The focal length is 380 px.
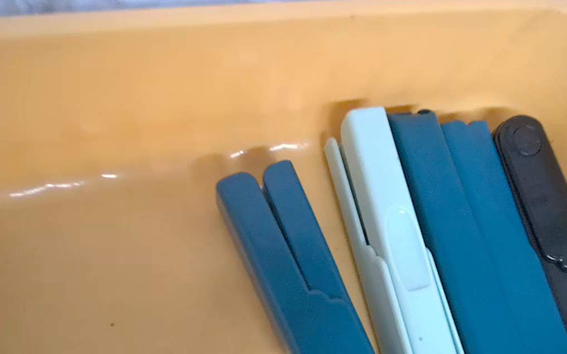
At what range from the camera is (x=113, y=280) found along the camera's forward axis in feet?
0.53

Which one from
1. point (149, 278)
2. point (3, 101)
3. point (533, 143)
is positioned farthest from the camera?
point (533, 143)

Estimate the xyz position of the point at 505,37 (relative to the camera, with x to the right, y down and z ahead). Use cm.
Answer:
(10.2, -5.9, 17.1)

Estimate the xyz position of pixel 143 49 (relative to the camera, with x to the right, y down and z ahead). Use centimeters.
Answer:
(-4.5, -3.8, 13.7)

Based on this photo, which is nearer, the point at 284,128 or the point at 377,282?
the point at 377,282

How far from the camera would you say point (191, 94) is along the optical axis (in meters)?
0.16

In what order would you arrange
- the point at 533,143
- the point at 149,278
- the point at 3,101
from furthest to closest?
1. the point at 533,143
2. the point at 149,278
3. the point at 3,101

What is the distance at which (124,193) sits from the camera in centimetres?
17.6

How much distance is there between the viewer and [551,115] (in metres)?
0.19

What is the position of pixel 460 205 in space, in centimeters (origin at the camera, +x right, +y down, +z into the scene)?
(8.2, 1.3, 16.6)

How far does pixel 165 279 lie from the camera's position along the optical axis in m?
0.17

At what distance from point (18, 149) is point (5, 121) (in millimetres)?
14

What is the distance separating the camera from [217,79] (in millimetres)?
154

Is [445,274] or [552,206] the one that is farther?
[552,206]

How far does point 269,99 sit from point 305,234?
56 mm

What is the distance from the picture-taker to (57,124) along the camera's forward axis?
0.495ft

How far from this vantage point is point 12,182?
0.17 m

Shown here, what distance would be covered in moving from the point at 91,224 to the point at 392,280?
0.427 feet

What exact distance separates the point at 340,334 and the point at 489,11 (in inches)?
5.51

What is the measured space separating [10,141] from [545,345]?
0.751ft

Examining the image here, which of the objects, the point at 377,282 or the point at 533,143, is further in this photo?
the point at 533,143

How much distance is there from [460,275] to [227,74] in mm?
123

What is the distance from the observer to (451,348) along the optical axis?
14.1 cm
